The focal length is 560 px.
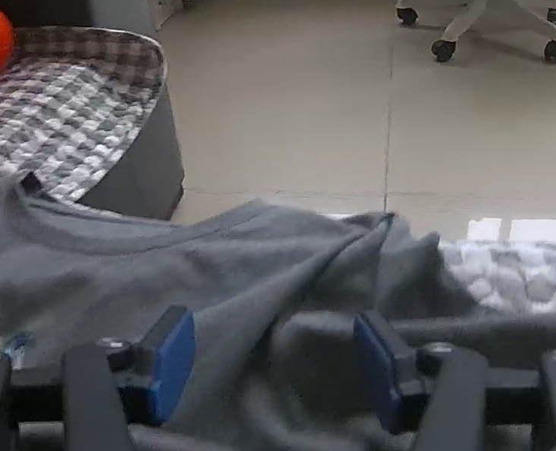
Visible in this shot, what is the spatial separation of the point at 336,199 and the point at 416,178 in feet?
0.540

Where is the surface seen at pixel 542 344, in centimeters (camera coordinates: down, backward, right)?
(5.1, -21.3, 11.0)

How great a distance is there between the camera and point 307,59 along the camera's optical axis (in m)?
1.560

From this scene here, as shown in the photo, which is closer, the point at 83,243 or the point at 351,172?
the point at 83,243

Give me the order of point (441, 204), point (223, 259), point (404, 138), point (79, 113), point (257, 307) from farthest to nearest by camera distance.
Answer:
point (404, 138) > point (441, 204) > point (79, 113) > point (223, 259) > point (257, 307)

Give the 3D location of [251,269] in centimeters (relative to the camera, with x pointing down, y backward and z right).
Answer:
(2.5, -31.7, -1.5)

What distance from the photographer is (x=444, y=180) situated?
1.046m

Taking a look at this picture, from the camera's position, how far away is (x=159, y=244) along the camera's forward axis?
0.341 metres

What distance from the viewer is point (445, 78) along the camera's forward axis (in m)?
1.391

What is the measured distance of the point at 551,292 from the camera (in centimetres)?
27.5

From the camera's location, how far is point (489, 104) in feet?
4.139

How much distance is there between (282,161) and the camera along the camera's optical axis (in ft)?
3.806

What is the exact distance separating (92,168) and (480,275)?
1.428 ft

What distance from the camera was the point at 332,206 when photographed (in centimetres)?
102.2

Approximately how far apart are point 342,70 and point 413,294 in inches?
51.66

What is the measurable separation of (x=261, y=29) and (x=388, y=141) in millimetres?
830

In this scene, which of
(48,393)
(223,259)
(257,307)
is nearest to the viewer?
(48,393)

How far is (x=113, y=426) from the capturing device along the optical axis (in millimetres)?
69

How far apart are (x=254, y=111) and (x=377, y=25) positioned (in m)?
0.655

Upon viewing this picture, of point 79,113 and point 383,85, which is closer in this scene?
point 79,113

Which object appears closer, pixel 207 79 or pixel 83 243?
pixel 83 243

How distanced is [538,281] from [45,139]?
514mm

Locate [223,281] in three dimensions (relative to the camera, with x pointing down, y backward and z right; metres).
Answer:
(0.031, -0.315, -0.030)
